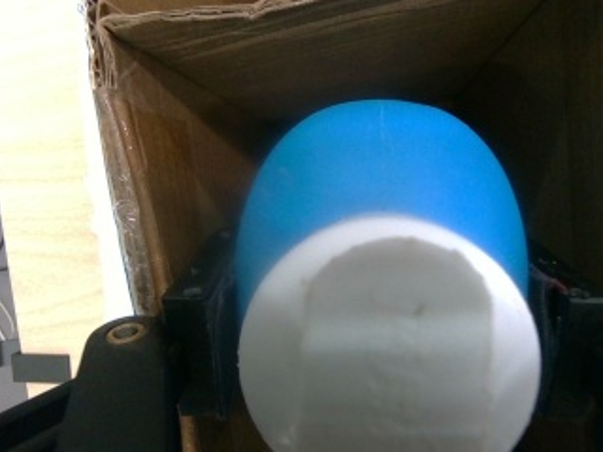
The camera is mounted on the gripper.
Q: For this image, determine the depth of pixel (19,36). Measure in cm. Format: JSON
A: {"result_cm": 28.8}
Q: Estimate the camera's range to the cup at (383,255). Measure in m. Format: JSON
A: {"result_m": 0.059}
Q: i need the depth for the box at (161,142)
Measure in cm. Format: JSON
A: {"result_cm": 9.3}
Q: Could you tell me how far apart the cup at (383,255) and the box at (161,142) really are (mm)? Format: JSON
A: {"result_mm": 59}
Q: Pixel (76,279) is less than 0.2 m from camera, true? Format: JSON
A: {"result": false}
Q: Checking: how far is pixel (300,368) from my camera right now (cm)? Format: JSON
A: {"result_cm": 6.1}
